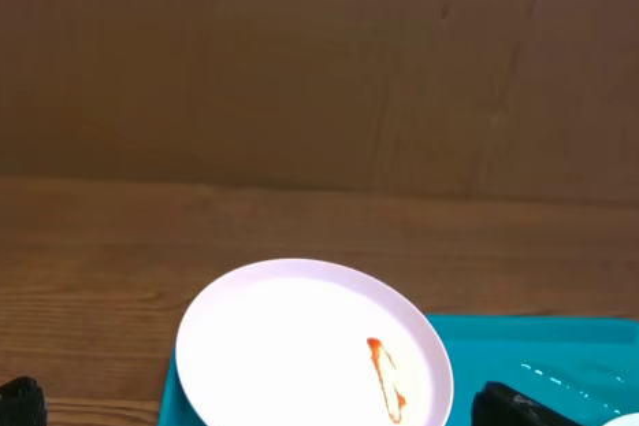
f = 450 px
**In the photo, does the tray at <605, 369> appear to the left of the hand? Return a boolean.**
false

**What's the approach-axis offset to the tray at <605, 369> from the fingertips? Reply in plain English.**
The approach depth from the fingertips to the tray at <605, 369> is about 19 cm.

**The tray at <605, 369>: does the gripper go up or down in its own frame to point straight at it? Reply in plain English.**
To aim directly at the tray at <605, 369>, the end effector must shift, in its own frame, down.

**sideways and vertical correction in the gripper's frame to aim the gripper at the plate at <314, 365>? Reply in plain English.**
To line the gripper up with the plate at <314, 365> in its own frame, it should move 4 cm to the right and 15 cm down.

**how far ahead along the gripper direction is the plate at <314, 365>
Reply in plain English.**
Along where the gripper points, the separation between its tips and the plate at <314, 365> is 18 cm.

